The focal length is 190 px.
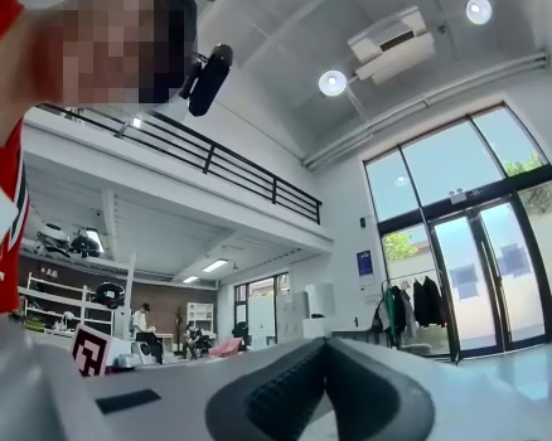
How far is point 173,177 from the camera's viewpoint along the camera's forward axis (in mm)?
2292

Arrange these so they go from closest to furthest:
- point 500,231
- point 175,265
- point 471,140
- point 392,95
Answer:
point 500,231, point 471,140, point 392,95, point 175,265

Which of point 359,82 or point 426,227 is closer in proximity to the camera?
point 426,227

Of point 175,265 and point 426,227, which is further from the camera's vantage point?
point 175,265

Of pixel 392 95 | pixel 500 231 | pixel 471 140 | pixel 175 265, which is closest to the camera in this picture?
pixel 500 231

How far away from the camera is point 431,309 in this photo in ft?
6.088

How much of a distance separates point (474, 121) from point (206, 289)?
9121mm

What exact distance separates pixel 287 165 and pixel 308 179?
2.060 feet

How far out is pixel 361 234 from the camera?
3.348m

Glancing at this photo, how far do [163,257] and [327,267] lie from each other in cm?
410.5

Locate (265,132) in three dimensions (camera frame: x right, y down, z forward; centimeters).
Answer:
(-30.2, -200.3, 432.7)

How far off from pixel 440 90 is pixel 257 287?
678.2cm

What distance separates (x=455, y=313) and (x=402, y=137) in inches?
143.36

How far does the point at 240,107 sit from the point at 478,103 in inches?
196.65

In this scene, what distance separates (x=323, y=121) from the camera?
4.799m

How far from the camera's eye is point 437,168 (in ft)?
9.080

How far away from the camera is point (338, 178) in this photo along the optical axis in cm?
429.3

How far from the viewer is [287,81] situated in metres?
4.018

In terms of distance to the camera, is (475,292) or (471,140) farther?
(471,140)

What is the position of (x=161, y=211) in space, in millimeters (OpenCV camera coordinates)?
(-1788, -174, 2938)

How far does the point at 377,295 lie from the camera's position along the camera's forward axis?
2691 mm

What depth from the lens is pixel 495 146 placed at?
1.915 meters

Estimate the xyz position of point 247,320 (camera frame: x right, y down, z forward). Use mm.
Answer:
(-996, 3052, 5528)
